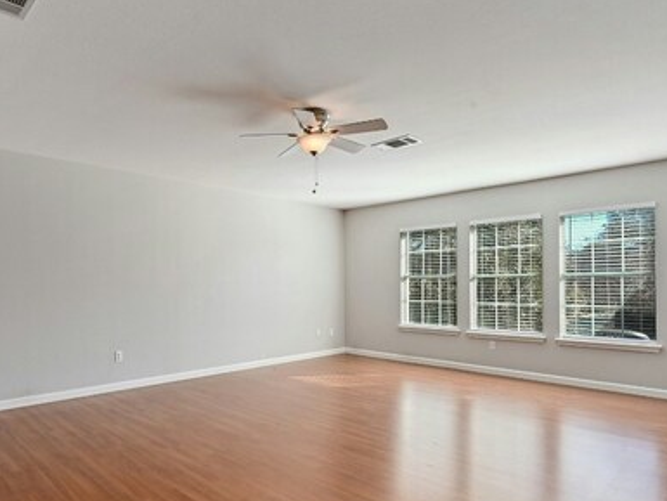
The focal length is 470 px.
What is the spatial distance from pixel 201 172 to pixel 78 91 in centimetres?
252

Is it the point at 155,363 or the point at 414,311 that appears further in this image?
the point at 414,311

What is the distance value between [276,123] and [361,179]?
2.43 meters

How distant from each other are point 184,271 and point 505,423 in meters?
4.33

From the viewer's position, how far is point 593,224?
6.29 m

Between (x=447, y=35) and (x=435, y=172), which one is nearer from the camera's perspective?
(x=447, y=35)

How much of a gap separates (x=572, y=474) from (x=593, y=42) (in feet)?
9.14

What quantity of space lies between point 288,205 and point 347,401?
12.5 ft

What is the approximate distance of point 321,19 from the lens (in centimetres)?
260

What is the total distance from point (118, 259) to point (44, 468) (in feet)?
9.81

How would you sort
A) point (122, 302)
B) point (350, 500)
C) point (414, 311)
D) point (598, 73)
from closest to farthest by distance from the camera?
point (350, 500) → point (598, 73) → point (122, 302) → point (414, 311)

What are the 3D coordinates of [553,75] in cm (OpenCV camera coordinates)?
(148, -118, 346)

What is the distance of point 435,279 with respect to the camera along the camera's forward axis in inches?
306

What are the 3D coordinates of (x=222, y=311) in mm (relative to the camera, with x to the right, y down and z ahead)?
(-1681, 916, 6795)

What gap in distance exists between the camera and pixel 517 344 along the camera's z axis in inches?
267

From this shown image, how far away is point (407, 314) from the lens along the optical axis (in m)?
8.08

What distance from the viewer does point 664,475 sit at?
10.9ft

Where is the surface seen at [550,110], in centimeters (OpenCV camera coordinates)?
(174, -113, 411)

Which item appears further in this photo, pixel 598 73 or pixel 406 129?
pixel 406 129

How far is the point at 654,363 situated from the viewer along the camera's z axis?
18.7ft

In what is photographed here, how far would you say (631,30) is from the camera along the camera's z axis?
291 centimetres

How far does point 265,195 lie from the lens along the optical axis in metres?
7.47

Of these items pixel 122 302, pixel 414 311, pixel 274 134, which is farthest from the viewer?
pixel 414 311
